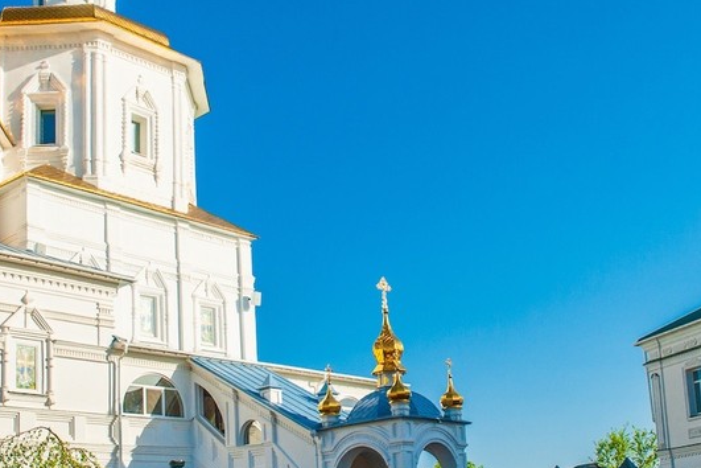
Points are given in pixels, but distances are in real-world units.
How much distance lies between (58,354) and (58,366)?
0.80 ft

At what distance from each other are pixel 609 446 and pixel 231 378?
3918 centimetres

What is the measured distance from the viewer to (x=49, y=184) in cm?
2623

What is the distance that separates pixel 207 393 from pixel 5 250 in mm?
5588

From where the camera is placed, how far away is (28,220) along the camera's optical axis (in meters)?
25.7

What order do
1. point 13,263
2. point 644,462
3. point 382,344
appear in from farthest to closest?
point 644,462
point 382,344
point 13,263

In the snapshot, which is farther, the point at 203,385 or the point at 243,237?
the point at 243,237

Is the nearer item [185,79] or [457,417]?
[457,417]

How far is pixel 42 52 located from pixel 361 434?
12.8 metres

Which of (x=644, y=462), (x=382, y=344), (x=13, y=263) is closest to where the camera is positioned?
(x=13, y=263)

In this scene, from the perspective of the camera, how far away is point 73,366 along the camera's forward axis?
23350mm

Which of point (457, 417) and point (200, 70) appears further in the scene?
point (200, 70)

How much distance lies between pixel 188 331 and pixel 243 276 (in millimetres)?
2594

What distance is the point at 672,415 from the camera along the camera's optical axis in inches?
1264

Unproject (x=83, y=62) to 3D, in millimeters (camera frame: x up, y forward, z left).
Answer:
(4175, 28291, 6517)

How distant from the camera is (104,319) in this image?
24251mm

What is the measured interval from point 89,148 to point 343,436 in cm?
997

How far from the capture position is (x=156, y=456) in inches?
971

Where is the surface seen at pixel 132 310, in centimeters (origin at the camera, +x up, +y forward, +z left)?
(-177, 2697, 508)

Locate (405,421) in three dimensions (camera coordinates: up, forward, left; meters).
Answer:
(-3.60, 22.40, -1.06)

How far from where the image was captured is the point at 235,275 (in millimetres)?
29840

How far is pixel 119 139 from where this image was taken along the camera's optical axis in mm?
28426

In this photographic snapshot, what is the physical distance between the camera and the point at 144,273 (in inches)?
1089
